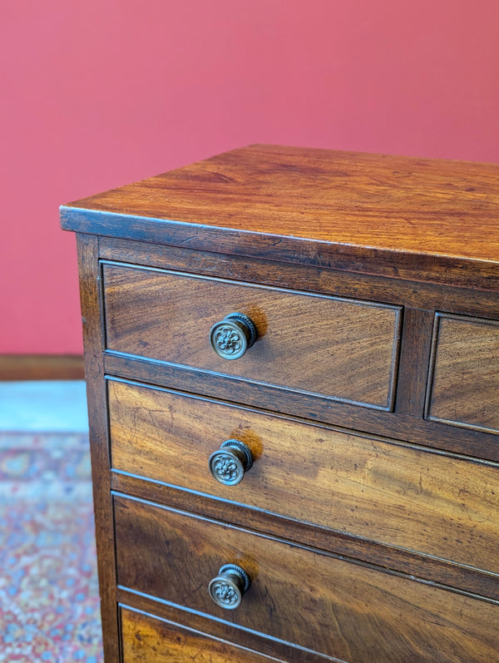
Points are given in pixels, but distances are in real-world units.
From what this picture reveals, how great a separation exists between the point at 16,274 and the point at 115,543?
1.10 m

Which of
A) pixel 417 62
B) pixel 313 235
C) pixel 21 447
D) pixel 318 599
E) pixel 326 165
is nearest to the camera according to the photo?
pixel 313 235

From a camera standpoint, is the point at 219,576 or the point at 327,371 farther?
the point at 219,576

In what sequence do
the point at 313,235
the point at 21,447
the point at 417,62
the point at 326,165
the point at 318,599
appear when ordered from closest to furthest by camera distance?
the point at 313,235, the point at 318,599, the point at 326,165, the point at 417,62, the point at 21,447

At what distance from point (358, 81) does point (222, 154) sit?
2.05ft

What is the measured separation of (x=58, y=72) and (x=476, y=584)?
1.47 metres

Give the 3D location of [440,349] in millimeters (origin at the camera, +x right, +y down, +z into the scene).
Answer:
(178, 17, 657)

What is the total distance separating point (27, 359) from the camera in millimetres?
1892

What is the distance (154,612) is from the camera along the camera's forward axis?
922 millimetres

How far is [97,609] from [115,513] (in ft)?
1.95

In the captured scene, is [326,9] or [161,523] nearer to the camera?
[161,523]

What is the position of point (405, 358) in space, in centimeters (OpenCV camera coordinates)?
(15, 3, 67)

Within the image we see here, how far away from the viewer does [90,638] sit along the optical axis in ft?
4.33

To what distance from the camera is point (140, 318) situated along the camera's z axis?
0.78 meters

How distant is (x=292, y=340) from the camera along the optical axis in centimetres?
71

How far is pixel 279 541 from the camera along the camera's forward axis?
0.81 meters

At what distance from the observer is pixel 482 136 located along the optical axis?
152 centimetres

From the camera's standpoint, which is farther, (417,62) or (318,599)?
(417,62)

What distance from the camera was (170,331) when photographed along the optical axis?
0.77 metres

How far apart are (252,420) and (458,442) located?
0.72ft

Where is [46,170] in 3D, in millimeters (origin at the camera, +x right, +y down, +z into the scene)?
(-504, -400, 1749)

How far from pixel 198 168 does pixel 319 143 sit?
73cm

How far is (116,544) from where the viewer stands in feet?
2.99
